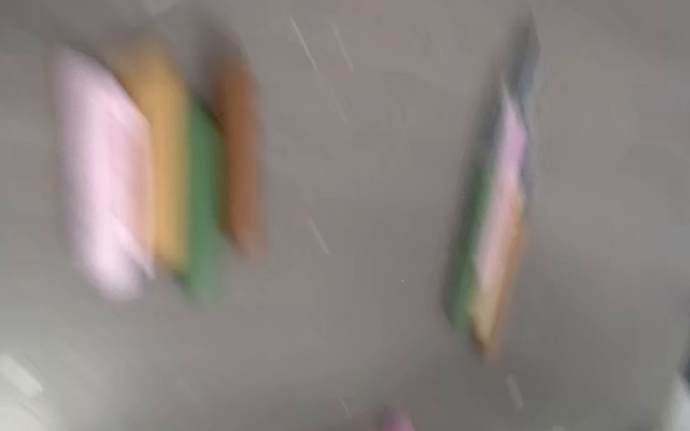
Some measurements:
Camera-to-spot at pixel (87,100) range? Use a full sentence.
The depth of the spot at pixel (87,100) is 0.165 m.
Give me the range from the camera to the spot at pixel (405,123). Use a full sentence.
The spot at pixel (405,123) appears at a camera distance of 0.272 m.
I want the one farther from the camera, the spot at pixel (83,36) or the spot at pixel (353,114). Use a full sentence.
Of the spot at pixel (83,36) and the spot at pixel (353,114), the more remote from the camera is the spot at pixel (353,114).
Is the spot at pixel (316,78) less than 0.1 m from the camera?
no
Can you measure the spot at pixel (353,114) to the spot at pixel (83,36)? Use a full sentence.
As the crow flies, the spot at pixel (353,114) to the spot at pixel (83,36) is 0.111 m.
